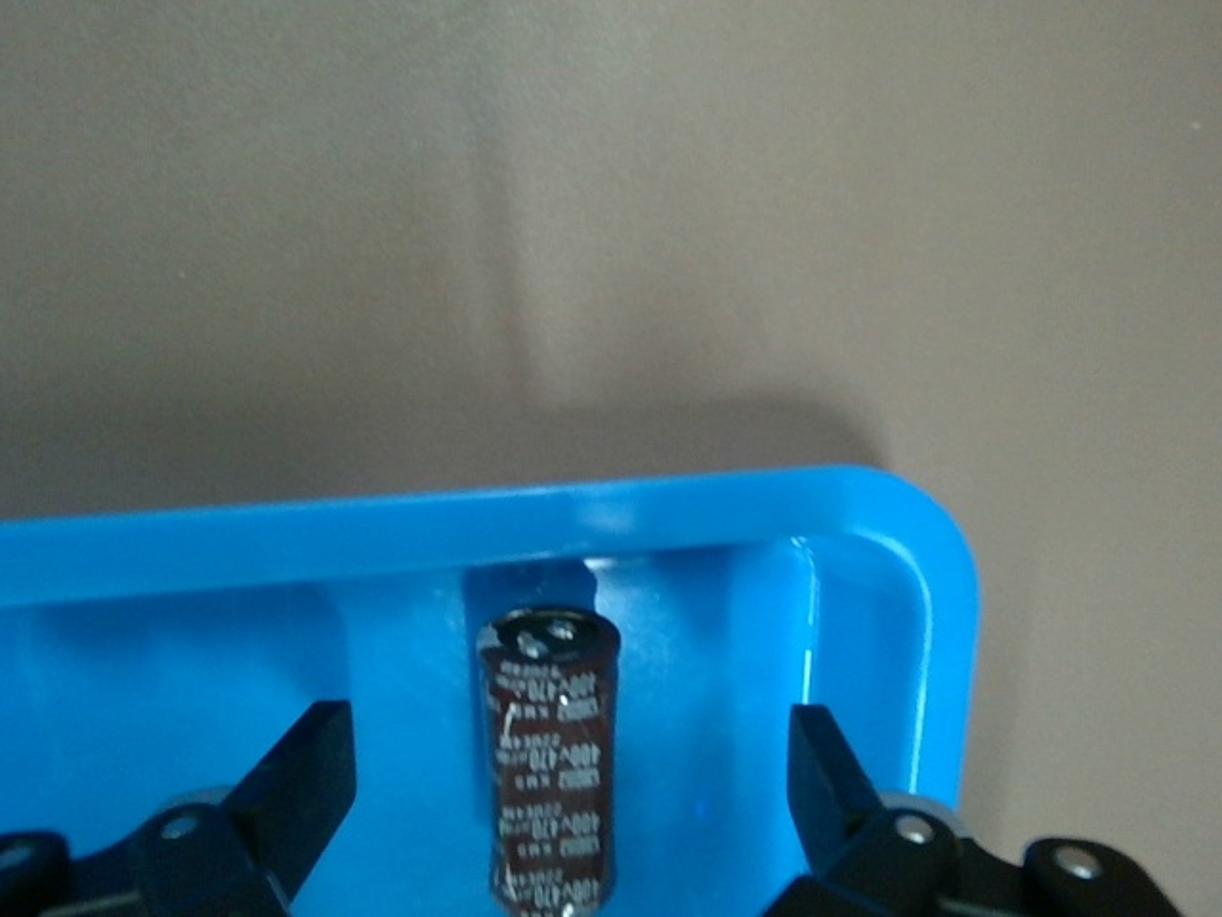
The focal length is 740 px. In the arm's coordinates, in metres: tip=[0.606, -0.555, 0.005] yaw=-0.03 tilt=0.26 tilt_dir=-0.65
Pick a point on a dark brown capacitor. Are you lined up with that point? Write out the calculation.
Dark brown capacitor: pixel (550, 765)
Where the gripper would land: (570, 746)
Offset right in the image ≈ -0.006 m
Offset up in the image ≈ 0.008 m, after correcting for the viewing angle (in raw pixels, the point is below the landing spot)
Image right, in the arm's axes = (cos(yaw), sin(yaw)) = (cos(-0.03), sin(-0.03)) = (1.000, -0.030)
Image up, in the arm's axes = (-sin(yaw), cos(yaw)) = (0.030, 1.000)
Move = offset right * image right + offset up * image up = -0.006 * (1.000, -0.030) + 0.008 * (0.030, 1.000) = (-0.006, 0.008) m
New position = tip + move = (0.606, -0.555) + (-0.006, 0.008) = (0.600, -0.547) m
Length of the move = sqrt((-0.006)^2 + 0.008^2) = 0.010 m
Lined up (within 0.02 m)? 0.010 < 0.02, so yes
